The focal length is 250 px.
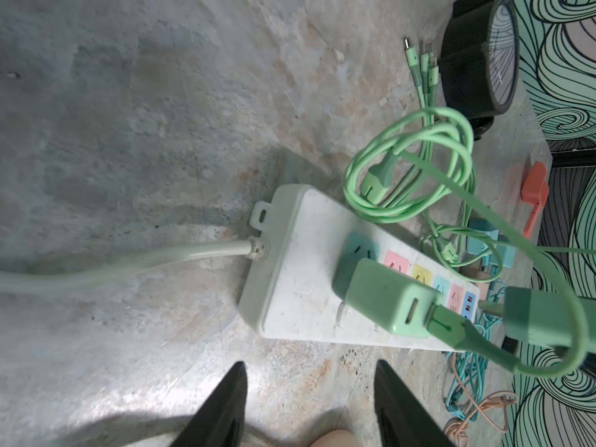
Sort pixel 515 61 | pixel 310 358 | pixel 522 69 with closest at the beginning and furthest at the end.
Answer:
1. pixel 310 358
2. pixel 515 61
3. pixel 522 69

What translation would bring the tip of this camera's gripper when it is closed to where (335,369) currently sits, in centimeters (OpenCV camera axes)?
(2.7, 5.9, 11.0)

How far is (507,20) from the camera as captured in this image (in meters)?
0.254

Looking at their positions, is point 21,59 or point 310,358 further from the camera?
point 310,358

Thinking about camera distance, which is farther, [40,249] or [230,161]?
[230,161]

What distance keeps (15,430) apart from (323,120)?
202 millimetres

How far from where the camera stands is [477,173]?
337 millimetres

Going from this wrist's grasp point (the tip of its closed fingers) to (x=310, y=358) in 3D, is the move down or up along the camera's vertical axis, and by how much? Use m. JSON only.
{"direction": "down", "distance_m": 0.041}

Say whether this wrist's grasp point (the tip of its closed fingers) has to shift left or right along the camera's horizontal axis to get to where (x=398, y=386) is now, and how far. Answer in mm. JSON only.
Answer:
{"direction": "right", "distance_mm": 27}

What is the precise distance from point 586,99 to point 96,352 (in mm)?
786

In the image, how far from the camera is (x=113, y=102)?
10.9 cm

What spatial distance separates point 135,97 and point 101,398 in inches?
4.90

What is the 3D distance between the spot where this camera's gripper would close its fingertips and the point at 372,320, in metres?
0.046

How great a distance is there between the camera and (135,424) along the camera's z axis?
4.83 inches

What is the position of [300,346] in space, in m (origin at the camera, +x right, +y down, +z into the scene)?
(0.002, 0.083, 0.178)

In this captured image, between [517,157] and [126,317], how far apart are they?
1.935ft

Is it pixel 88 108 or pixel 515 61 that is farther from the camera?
pixel 515 61

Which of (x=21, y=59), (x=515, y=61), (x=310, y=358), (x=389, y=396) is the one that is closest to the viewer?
(x=389, y=396)

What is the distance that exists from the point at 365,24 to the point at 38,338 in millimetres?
251

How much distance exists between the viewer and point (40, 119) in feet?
0.321

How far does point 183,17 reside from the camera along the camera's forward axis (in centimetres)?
12.1

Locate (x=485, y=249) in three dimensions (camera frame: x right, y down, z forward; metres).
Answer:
(0.249, 0.033, 0.317)

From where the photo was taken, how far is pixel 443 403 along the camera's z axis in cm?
34.0

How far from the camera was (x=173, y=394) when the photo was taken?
0.431 ft

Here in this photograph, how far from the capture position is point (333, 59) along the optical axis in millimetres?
173

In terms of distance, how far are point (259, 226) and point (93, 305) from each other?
0.079m

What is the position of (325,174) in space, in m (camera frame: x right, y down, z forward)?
(0.019, -0.032, 0.178)
